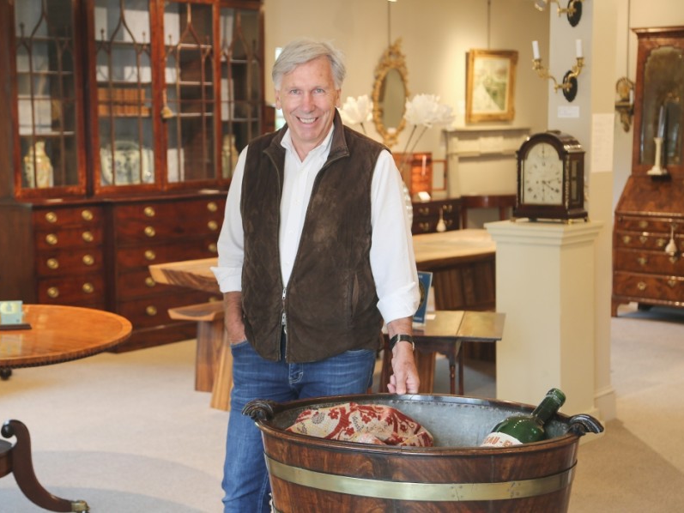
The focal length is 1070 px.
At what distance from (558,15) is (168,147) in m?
3.04

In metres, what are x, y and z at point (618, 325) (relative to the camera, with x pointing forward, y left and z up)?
(7.66, -1.96, -0.49)

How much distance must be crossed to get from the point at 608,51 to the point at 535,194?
0.78m

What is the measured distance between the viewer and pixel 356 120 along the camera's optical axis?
547 cm

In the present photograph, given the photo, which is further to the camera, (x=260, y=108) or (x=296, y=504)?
(x=260, y=108)

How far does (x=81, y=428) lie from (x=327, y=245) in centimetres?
291

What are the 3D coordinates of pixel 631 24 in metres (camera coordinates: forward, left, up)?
(8.40, -2.25, 1.80)

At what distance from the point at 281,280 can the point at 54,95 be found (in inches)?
175

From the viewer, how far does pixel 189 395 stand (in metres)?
5.55

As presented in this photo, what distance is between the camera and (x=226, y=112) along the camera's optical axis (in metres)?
7.38

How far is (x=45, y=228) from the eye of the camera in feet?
20.5

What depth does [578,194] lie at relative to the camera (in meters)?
4.73

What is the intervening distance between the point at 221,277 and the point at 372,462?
107cm

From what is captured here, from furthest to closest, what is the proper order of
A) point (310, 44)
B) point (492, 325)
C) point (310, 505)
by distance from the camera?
point (492, 325)
point (310, 44)
point (310, 505)

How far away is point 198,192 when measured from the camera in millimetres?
7100

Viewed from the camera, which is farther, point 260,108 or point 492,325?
point 260,108

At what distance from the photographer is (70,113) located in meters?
6.53

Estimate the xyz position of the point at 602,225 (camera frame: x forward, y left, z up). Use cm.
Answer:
(481, -116, 14)

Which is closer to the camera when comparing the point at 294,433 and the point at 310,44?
the point at 294,433

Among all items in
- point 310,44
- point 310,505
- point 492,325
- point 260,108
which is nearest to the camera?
point 310,505

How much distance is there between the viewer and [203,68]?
7171 millimetres

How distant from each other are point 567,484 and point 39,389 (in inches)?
175

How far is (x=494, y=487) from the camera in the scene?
1.61m
